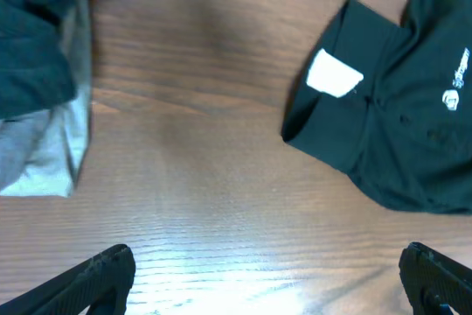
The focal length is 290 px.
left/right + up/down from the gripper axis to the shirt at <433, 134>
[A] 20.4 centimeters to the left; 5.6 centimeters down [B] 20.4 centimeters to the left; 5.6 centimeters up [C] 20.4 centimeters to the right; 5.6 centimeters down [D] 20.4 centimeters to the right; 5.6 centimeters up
[C] 20.4 centimeters to the right; 5.6 centimeters down
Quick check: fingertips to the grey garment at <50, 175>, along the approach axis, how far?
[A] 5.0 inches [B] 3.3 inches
[A] 5.0 inches
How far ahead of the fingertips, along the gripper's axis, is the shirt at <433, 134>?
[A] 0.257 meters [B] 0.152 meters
[A] 0.257 meters
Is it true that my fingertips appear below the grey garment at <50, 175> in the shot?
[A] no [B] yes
[B] yes
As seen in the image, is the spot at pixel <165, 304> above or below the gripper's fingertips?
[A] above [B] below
[B] below
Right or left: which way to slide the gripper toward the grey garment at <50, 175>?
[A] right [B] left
[B] left
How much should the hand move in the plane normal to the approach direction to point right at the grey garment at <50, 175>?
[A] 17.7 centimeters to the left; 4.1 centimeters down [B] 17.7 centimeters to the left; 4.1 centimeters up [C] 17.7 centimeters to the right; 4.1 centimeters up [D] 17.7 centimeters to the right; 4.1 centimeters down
[A] 17.7 centimeters to the left; 4.1 centimeters down
